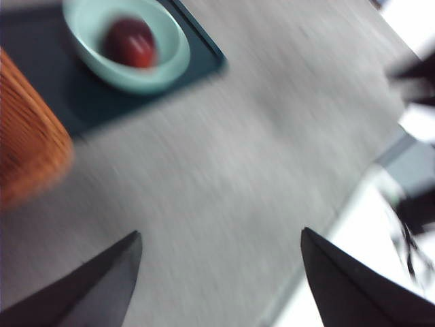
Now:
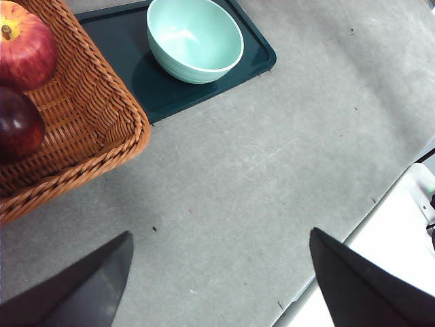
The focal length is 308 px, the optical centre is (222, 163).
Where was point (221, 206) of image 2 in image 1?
[168, 231]
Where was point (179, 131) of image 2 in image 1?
[117, 147]
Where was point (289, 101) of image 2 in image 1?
[243, 108]
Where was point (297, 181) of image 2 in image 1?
[254, 195]
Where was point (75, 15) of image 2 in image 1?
out of view
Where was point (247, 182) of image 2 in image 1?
[199, 201]
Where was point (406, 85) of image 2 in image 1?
[361, 88]
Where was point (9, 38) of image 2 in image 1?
out of view
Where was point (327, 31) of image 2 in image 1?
[280, 34]
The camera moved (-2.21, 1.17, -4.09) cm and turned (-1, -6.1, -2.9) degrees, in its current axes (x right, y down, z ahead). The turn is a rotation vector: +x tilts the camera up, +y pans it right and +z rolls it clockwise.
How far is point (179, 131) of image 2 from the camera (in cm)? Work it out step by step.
Same point in image 1: (117, 147)
Lens distortion: small
With the camera's turn undone = (117, 147) rotated by (1, 6.1, 2.9) degrees = (153, 138)
Disparity in x = 153 - 179 = -26 px
Pixels from centre = 153 - 222 = -69 px
Depth = (focal length · move right - pixels from centre · move ahead) / disparity = (308 · (-2.21) - (-69) · (-4.09)) / (-26) = (-680.68 - 282.21) / (-26) = -962.89 / (-26) = 37.0 cm
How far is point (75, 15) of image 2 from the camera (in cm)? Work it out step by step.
Same point in image 1: out of view, so can't triangulate
Depth by eye ≈ 37.2 cm
